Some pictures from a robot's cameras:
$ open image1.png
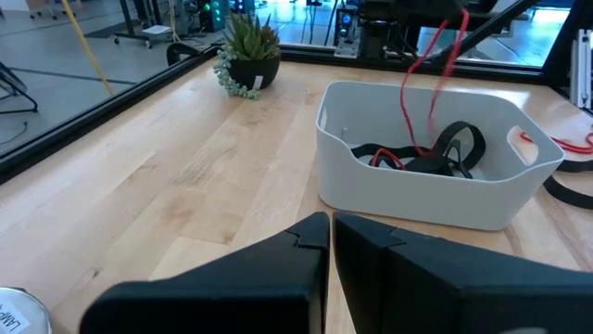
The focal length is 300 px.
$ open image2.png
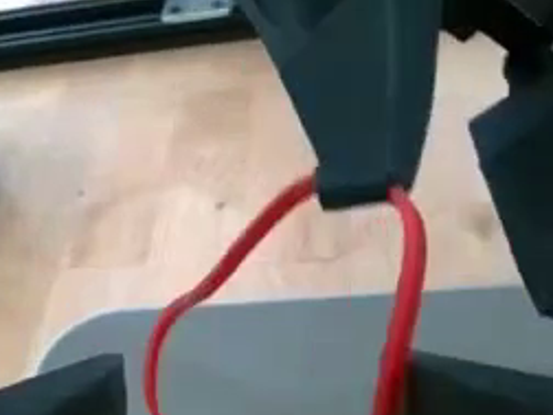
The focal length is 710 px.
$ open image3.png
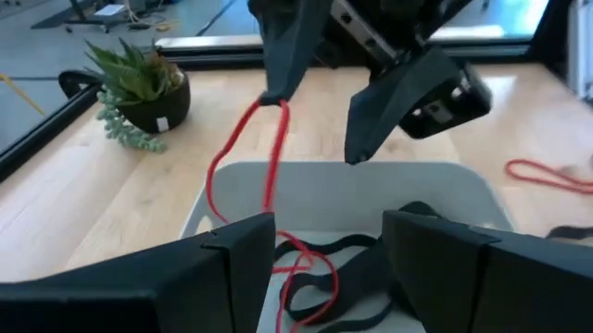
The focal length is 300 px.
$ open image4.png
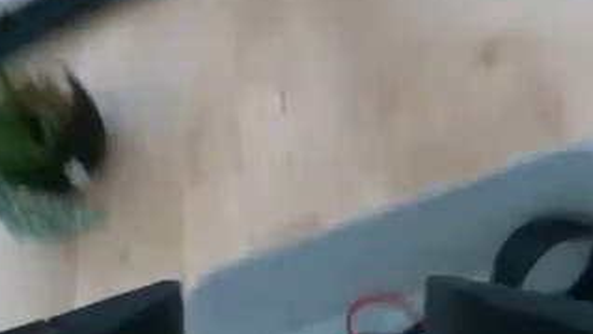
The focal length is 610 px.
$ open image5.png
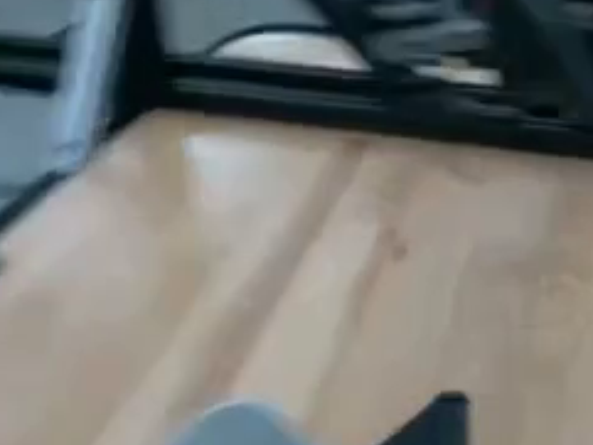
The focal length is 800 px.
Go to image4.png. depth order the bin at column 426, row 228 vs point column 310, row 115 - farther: point column 310, row 115
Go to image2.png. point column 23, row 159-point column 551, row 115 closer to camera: point column 551, row 115
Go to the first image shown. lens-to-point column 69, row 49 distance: 363 cm
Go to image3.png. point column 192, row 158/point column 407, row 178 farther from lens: point column 192, row 158
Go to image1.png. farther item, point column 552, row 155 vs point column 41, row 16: point column 41, row 16
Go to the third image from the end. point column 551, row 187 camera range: 29 cm
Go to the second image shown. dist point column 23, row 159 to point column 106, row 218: 10 cm
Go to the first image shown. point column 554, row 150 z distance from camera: 24 cm
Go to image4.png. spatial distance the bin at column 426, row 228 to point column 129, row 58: 35 cm
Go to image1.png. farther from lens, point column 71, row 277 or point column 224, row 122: point column 224, row 122
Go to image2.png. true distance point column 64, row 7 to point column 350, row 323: 46 cm
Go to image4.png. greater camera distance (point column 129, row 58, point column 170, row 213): point column 129, row 58
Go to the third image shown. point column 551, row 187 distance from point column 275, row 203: 27 cm
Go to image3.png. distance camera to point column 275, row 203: 25 cm
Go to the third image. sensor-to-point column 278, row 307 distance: 22 cm
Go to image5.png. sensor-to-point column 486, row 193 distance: 53 cm
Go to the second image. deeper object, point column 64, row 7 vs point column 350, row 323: point column 64, row 7
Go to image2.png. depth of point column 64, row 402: 8 cm
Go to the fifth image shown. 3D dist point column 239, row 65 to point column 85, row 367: 34 cm
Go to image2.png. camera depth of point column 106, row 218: 39 cm
